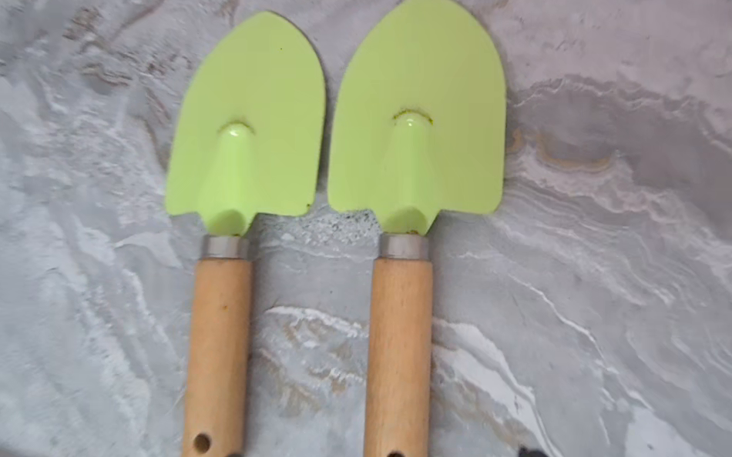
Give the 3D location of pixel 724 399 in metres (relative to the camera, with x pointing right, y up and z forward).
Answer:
(0.119, -0.052, 0.169)

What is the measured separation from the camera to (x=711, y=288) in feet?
0.568

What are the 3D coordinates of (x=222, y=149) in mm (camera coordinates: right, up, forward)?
(-59, 31, 216)

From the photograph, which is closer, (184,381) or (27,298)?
(184,381)

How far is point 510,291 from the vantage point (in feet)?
0.632

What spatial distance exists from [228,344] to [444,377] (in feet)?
0.270

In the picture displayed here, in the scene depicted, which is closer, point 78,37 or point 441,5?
point 441,5

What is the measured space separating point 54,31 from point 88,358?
0.525 ft

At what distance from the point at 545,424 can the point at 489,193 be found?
0.079 m

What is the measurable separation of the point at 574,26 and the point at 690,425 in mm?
140

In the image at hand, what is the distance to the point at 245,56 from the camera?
23.0 centimetres

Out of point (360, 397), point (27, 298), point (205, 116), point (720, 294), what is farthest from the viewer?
point (27, 298)

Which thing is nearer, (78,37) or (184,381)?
(184,381)

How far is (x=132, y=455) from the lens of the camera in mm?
232

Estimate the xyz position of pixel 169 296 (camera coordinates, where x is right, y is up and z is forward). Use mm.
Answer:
(-86, -27, 235)

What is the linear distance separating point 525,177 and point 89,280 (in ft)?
0.659

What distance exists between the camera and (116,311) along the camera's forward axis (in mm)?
243

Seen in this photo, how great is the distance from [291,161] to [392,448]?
0.354ft

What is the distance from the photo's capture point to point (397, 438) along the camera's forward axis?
177 mm

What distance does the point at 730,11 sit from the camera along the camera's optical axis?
0.179 metres

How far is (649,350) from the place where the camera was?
0.580ft

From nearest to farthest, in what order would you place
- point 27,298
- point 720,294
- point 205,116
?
point 720,294, point 205,116, point 27,298

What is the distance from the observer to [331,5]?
228 mm
